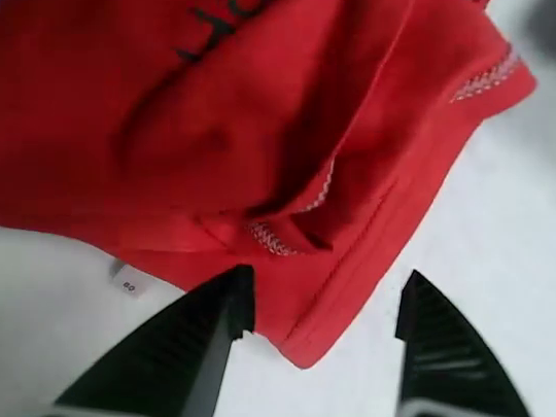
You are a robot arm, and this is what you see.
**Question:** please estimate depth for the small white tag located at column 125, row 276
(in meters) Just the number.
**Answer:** 0.186

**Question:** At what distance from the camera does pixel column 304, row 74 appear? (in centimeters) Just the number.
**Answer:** 15.7

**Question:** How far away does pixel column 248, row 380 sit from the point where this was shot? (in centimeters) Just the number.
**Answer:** 19.2

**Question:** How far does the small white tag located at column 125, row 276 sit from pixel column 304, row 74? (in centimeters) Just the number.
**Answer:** 10.5

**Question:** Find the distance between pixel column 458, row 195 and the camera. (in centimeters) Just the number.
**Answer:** 19.4

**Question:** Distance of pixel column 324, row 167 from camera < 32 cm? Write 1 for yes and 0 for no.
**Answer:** 1

